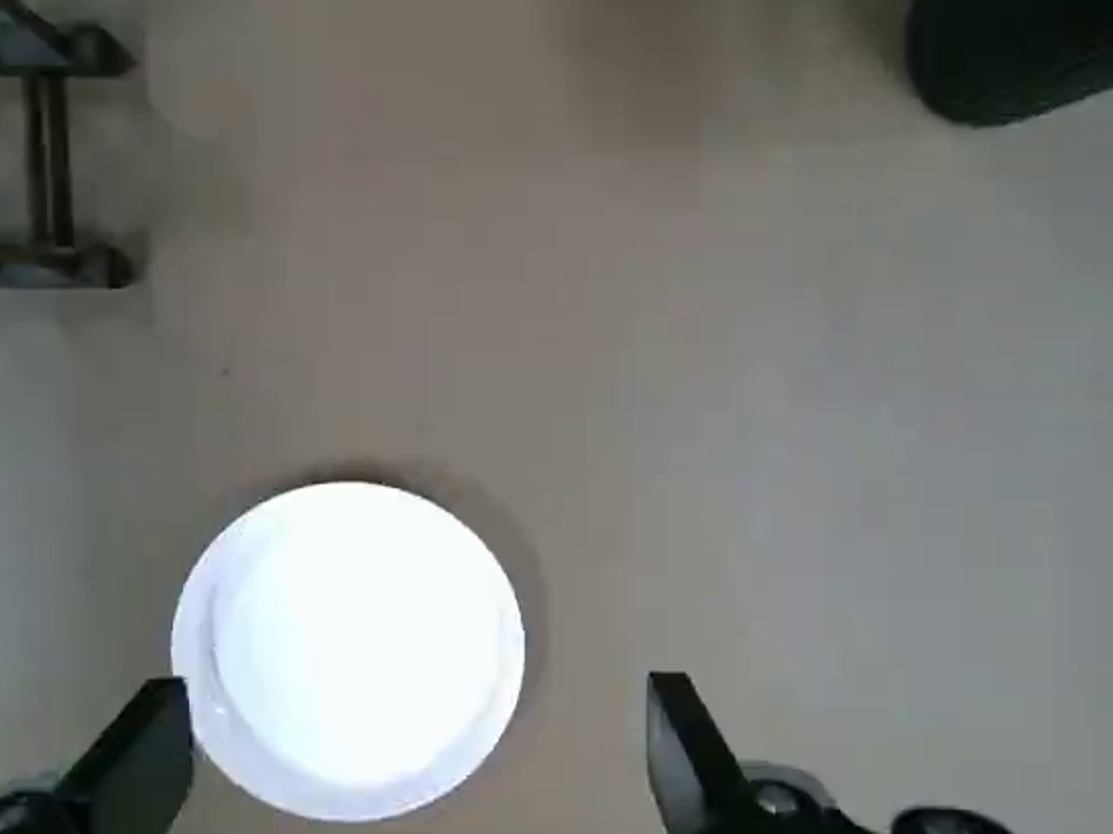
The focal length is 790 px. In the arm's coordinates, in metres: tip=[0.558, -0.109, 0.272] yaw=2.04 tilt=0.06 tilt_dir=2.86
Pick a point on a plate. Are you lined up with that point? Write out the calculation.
Plate: pixel (348, 651)
Going straight down, the gripper lands at: (433, 472)
Offset right in the image ≈ -0.047 m
Offset up in the image ≈ -0.099 m
Image right, in the arm's axes = (cos(yaw), sin(yaw)) = (cos(2.04), sin(2.04)) = (-0.452, 0.892)
Image up, in the arm's axes = (-sin(yaw), cos(yaw)) = (-0.892, -0.452)
Move = offset right × image right + offset up × image up = -0.047 × (-0.452, 0.892) + (-0.099) × (-0.892, -0.452) = (0.110, 0.003) m
Target = tip + move = (0.558, -0.109) + (0.110, 0.003) = (0.668, -0.106) m
Length of the move = √(0.110² + 0.003²) = 0.110 m
Lined up (within 0.02 m)? 0.110 ≥ 0.02, so no
